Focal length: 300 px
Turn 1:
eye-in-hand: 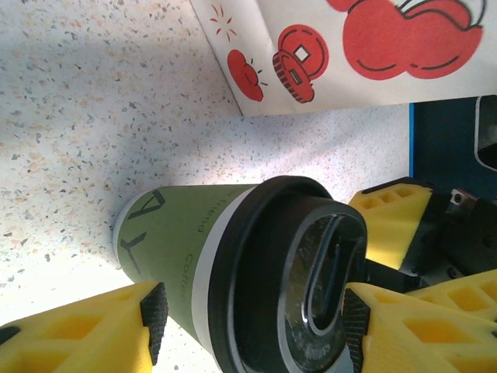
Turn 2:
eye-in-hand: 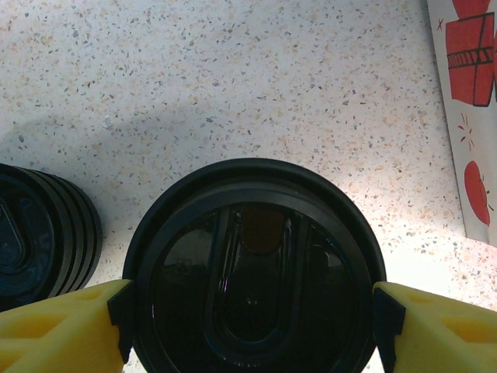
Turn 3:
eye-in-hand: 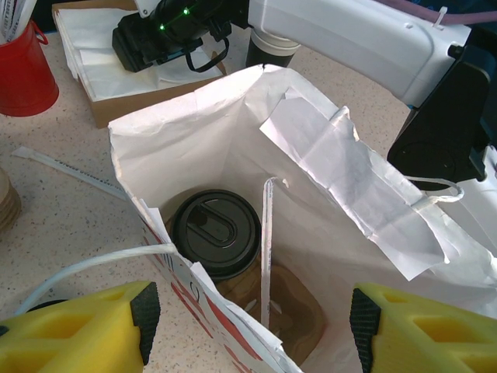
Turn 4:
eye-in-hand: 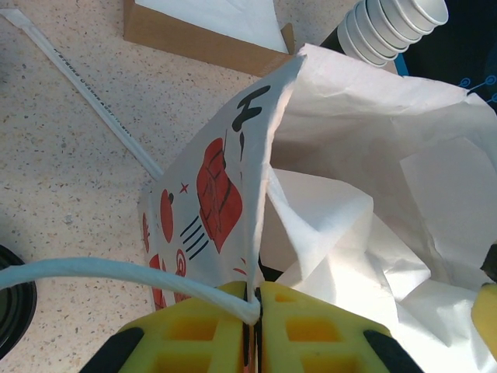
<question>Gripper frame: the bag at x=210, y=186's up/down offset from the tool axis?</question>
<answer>0.6 cm up</answer>
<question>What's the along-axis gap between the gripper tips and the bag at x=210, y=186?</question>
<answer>approximately 6.2 cm</answer>
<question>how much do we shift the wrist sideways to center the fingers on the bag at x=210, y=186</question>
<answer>2.1 cm left</answer>
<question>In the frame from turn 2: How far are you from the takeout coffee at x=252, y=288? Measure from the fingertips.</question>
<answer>approximately 0.3 cm</answer>
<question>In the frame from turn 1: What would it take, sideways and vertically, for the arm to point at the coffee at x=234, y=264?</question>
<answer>0.6 cm left, then 0.3 cm up</answer>
